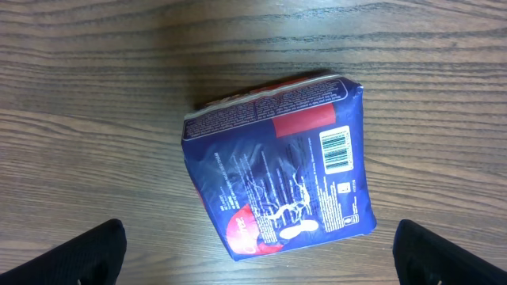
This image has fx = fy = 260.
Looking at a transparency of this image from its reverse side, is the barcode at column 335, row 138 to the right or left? Left.
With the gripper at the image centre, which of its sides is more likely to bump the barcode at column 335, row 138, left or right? Right.
